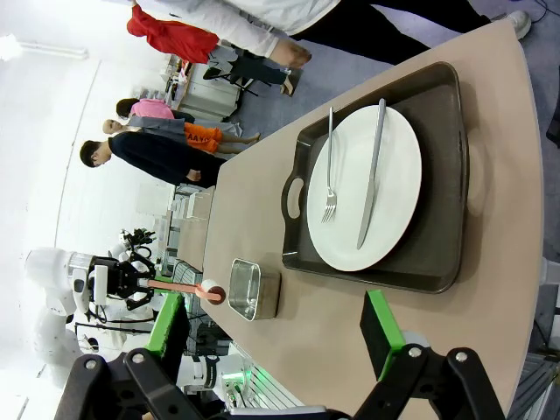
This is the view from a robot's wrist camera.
From where the picture was taken, pixel (37, 192) is about 3.62 m away.
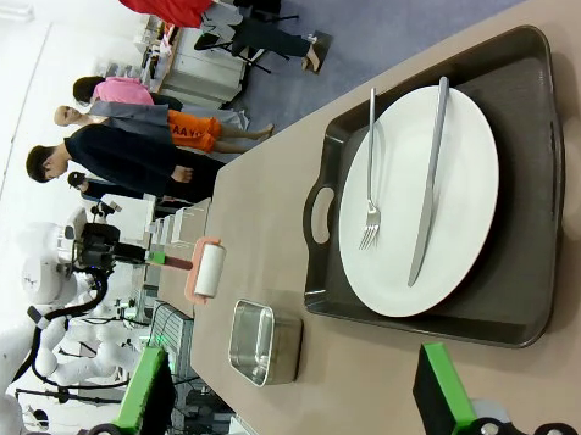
From where the picture was taken, pixel (371, 50) is about 2.30 m away.
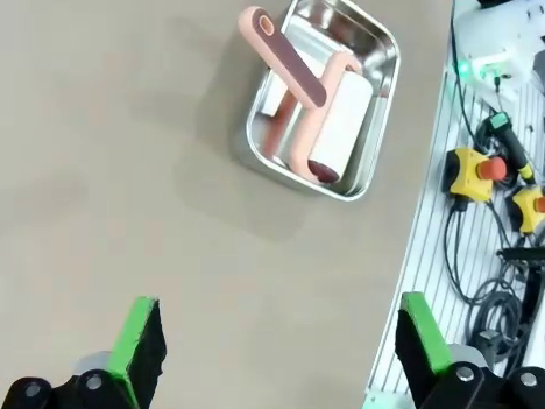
From where the picture was taken, pixel (347, 404) is about 0.42 m away.
